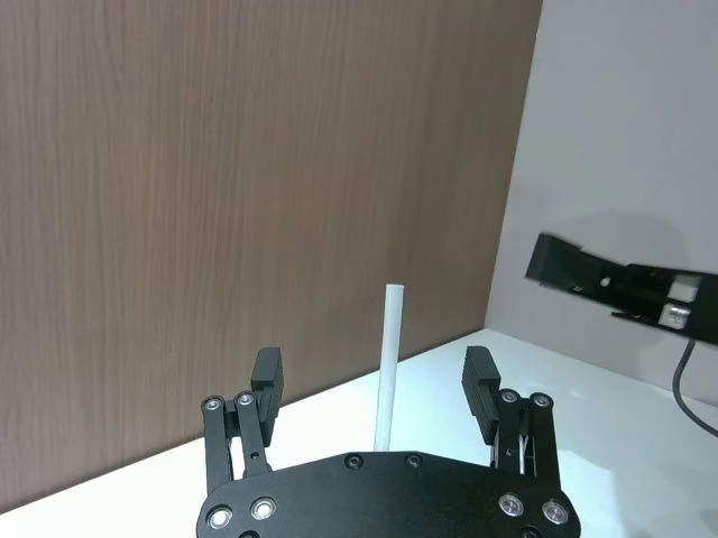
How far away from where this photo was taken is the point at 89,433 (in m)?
0.35

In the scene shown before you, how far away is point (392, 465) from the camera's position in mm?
139

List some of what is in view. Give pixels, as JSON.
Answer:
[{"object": "straw", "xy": [390, 336]}]

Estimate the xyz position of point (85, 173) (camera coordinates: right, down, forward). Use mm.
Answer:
(-188, -68, 301)

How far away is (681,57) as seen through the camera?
2.077ft

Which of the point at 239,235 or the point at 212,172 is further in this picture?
the point at 239,235

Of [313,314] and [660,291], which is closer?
[660,291]

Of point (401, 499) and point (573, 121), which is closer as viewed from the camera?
point (401, 499)

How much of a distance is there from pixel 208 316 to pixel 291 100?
0.704 feet

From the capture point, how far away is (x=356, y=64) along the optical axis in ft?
1.51

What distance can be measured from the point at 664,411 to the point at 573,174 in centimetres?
39.0

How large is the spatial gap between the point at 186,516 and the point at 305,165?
32.2cm

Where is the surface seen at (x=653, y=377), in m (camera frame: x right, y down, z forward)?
(0.473, 0.170, 0.700)

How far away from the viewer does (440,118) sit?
0.59 meters

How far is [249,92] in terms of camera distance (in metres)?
0.38

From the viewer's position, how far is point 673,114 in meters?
0.65

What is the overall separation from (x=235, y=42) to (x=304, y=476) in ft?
1.13

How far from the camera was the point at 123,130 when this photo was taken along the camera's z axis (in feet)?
1.02
